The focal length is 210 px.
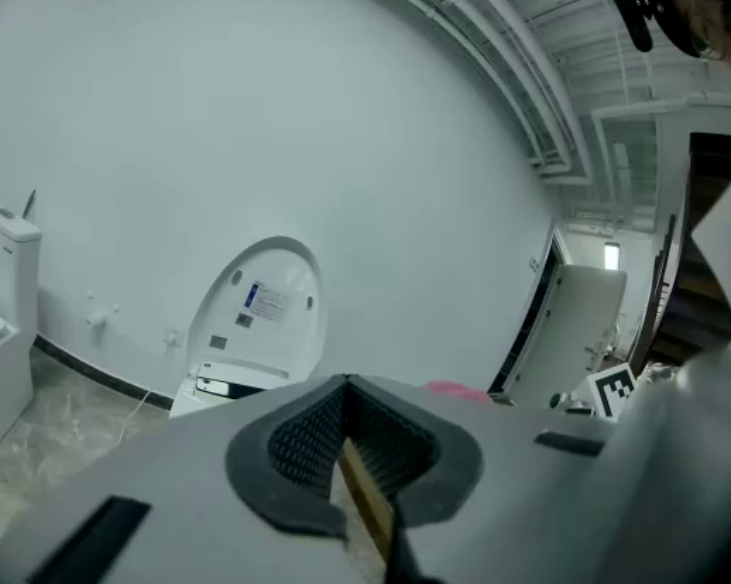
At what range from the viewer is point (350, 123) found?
762mm

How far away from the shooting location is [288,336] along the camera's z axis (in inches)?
27.82

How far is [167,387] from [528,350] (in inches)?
139.83

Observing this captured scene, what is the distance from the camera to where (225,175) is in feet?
2.03

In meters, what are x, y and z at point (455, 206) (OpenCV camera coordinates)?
(0.520, -0.479, 1.128)

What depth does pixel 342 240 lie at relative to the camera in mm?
892

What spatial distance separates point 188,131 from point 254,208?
40.8 centimetres

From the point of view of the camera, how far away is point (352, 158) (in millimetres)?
811

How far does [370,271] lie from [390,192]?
1.259 feet

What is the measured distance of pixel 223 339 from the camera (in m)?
0.58

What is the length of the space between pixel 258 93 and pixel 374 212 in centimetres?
70.6

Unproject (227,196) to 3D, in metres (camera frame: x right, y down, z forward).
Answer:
(-0.507, -0.352, 0.647)

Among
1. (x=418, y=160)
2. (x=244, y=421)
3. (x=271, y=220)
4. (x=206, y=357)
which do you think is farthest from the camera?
(x=418, y=160)

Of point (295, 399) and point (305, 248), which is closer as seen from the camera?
point (295, 399)

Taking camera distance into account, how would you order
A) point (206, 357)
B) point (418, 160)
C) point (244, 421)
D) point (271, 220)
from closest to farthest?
point (244, 421) → point (206, 357) → point (271, 220) → point (418, 160)

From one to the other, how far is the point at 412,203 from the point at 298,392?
41.97 inches

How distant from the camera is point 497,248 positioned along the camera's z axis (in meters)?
1.41

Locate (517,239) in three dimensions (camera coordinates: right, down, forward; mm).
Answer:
(1229, -402, 1518)

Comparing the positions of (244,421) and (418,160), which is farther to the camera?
(418,160)

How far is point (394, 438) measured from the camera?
7.6cm

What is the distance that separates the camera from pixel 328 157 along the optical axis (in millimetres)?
767

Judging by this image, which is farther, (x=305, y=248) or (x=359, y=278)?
(x=359, y=278)

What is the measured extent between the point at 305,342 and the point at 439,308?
2.792ft
